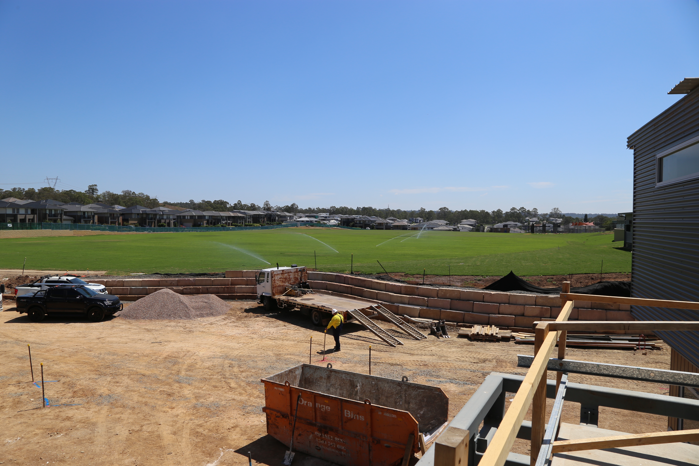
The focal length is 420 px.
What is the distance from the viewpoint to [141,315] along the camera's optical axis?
80.5 feet

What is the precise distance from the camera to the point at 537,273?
1298 inches

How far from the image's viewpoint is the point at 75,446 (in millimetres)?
10281

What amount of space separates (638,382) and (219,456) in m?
15.0

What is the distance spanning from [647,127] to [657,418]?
333 inches

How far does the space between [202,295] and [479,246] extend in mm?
47740

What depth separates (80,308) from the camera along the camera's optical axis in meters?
23.7

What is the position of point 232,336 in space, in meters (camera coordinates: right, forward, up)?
(-5.89, 21.08, -5.18)

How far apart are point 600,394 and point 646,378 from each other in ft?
1.41

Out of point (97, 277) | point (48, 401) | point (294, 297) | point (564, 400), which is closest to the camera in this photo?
point (564, 400)

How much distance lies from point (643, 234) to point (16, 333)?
27.5m

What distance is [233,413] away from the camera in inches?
485

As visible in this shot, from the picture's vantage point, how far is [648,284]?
13.0 m

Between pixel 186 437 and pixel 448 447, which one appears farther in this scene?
pixel 186 437

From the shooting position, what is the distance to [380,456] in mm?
9484

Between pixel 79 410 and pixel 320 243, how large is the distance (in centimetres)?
5360

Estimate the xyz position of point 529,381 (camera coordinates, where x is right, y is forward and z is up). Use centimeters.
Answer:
(86, 201, -71)

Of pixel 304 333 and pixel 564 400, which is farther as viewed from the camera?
pixel 304 333

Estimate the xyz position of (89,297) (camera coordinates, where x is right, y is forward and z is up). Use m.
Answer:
(-14.75, 23.88, -3.66)

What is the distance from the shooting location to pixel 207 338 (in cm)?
2045

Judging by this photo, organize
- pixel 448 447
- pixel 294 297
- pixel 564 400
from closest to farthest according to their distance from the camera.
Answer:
pixel 448 447
pixel 564 400
pixel 294 297

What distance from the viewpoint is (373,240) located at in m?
76.5

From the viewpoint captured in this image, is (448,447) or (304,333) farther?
(304,333)
